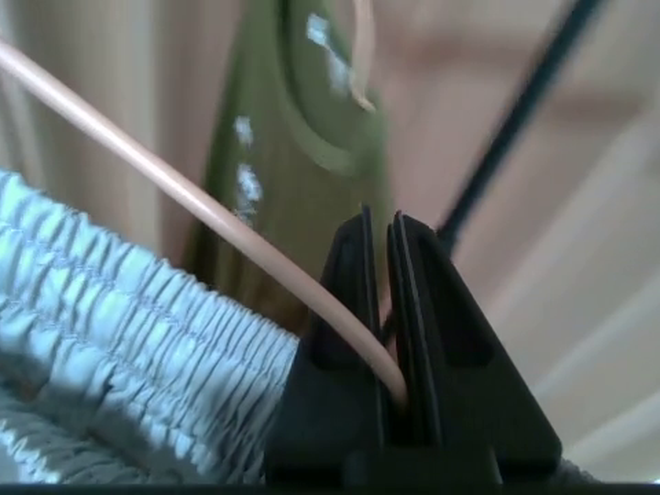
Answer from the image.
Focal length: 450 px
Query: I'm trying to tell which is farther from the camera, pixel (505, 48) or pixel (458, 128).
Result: Pixel (458, 128), I'd say.
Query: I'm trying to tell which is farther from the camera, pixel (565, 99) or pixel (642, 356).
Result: Pixel (642, 356), I'd say.
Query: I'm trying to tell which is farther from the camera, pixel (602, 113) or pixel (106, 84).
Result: Pixel (106, 84), I'd say.
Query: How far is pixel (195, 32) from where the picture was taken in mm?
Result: Roughly 533 mm from the viewpoint.
